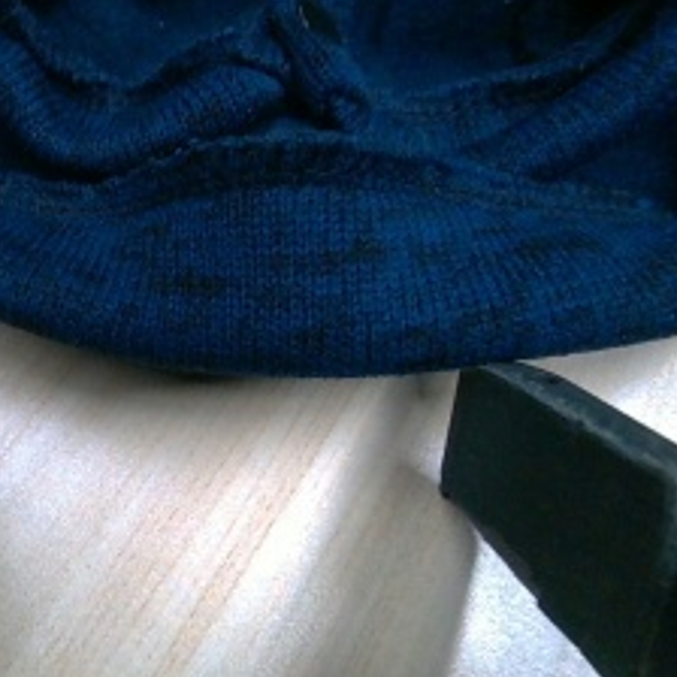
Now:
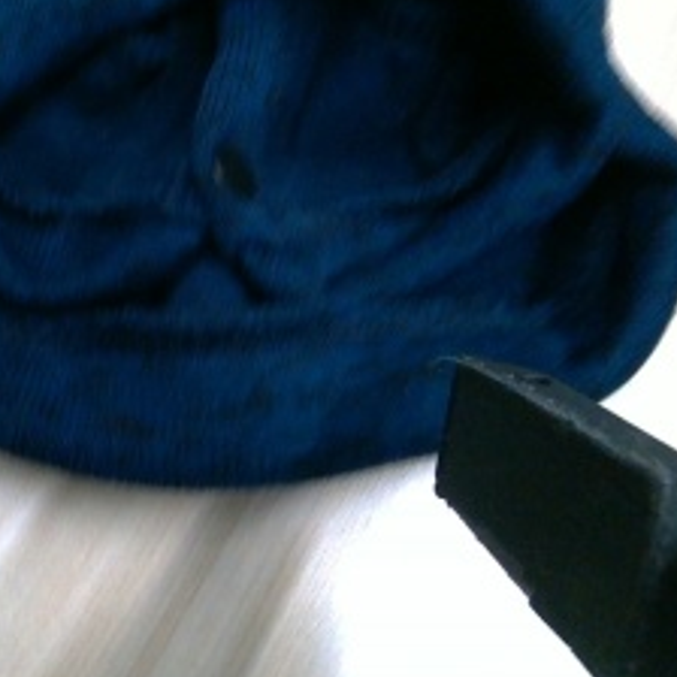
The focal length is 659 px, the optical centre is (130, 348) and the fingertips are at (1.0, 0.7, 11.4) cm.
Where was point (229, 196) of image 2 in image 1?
[317, 38]
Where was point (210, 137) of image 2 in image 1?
out of view
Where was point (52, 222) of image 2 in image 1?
[100, 99]
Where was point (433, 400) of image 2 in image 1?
[583, 280]
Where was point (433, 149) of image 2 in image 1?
[543, 44]
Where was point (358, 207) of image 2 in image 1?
[462, 88]
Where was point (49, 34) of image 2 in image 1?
out of view
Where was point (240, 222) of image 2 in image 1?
[331, 63]
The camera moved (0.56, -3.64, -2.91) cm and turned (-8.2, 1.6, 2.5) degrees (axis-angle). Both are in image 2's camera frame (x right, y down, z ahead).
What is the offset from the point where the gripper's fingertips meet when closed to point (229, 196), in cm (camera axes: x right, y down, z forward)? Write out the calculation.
Match in image 1: (317, 38)
Lens distortion: small
Without the rotation = (317, 38) rotated by (8.2, -1.6, -2.5) degrees = (295, -92)
Parallax in y = -92 - 196 = -288 px
Pixels from centre = -92 - 348 = -440 px
Depth = (focal length * move down - pixels from centre * move ahead) / parallax = (659 * (-3.64) - (-440) * (-2.91)) / (-288) = (-2398.76 - 1280.4) / (-288) = -3679.16 / (-288) = 12.8 cm
Right of the camera = (x - centre x) * depth / focal length = (229 - 130) * 12.8 / 659 = 1.9 cm
Down from the camera = (y - centre y) * depth / focal length = (196 - 348) * 12.8 / 659 = -3.0 cm
Offset = (right, down, depth) - fingertips = (1.9, -3.0, 12.8) - (1.0, 0.7, 11.4) = (0.9, -3.7, 1.4) cm
Between the fingers? no
